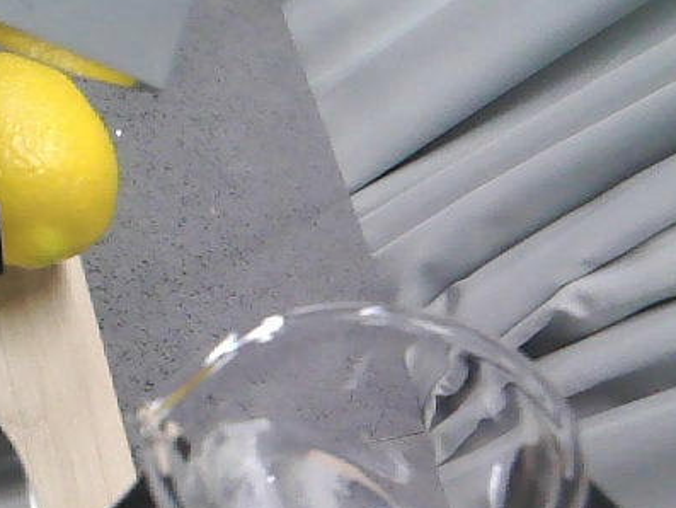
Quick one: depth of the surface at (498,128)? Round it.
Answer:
0.64 m
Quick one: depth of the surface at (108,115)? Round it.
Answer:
0.46 m
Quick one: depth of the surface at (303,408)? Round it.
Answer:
0.12 m
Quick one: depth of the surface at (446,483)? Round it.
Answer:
0.13 m
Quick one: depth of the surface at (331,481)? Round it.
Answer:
0.13 m
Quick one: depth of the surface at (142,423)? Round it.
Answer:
0.10 m
